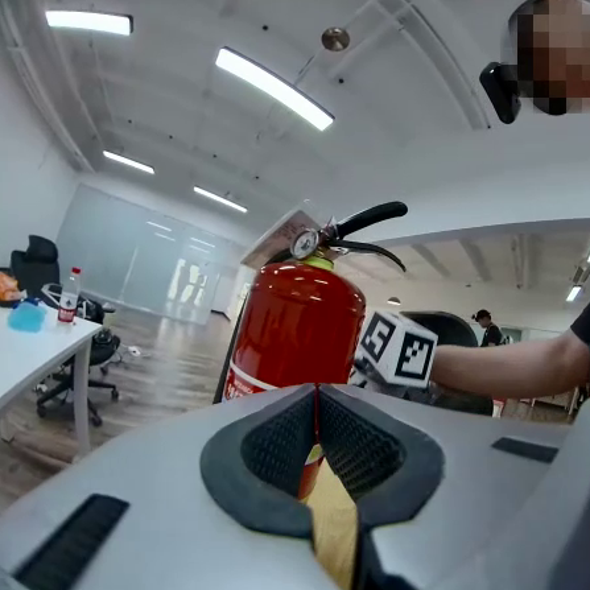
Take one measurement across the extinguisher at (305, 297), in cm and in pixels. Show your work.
Actual size ≈ 11.3 cm
Endpoints: (259, 273), (361, 326)
Apparent size = √((361 - 259)² + (326 - 273)²) = 115 px
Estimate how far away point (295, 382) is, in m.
0.155
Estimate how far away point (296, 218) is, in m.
0.226
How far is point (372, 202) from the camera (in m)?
2.619
